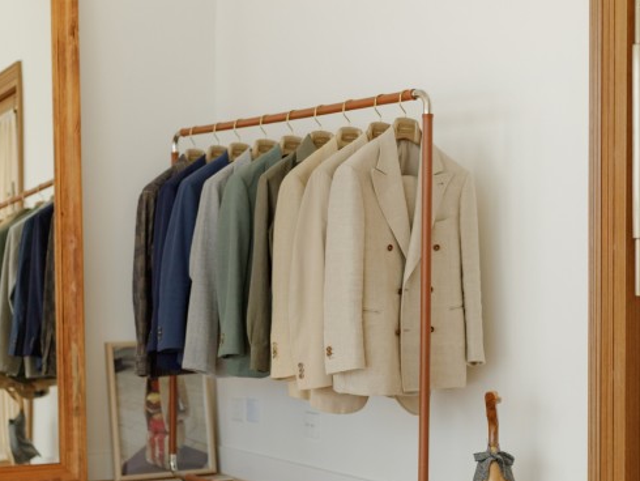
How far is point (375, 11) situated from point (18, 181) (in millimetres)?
1561

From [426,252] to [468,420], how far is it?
69cm

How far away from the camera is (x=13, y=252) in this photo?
15.2 ft

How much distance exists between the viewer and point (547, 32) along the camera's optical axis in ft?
11.9

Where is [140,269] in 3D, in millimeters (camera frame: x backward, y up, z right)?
(-4540, -114, -696)

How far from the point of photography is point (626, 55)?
11.0ft

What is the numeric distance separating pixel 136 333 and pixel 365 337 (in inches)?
53.1

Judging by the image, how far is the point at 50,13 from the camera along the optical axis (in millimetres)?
4829

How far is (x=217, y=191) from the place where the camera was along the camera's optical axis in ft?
13.9

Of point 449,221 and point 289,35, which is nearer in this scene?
point 449,221

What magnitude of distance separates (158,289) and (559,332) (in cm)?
159

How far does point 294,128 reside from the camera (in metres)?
4.74

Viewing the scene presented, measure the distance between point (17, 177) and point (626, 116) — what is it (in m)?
2.45

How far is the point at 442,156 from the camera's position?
12.3 ft

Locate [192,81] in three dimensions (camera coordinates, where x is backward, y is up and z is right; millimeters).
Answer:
(-5220, 702, -564)

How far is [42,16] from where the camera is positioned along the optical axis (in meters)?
4.80

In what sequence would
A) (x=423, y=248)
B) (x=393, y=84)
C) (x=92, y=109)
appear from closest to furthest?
(x=423, y=248), (x=393, y=84), (x=92, y=109)

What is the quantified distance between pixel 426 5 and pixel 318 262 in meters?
1.03

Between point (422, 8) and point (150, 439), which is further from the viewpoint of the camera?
point (150, 439)

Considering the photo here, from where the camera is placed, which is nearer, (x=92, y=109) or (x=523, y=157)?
(x=523, y=157)

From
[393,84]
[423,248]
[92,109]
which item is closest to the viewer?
[423,248]

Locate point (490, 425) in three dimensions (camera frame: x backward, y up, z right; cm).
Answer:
(-348, -55, 50)

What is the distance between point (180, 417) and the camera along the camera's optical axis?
501 centimetres
